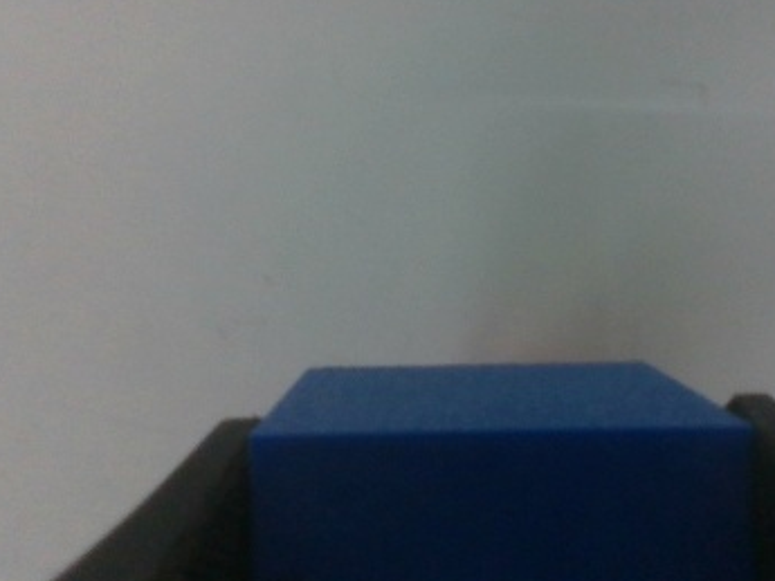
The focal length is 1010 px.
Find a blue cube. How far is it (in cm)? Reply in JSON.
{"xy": [508, 499], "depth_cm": 10.8}
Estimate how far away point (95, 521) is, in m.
0.29
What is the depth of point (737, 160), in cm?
31.6
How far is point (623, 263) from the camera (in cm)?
30.8
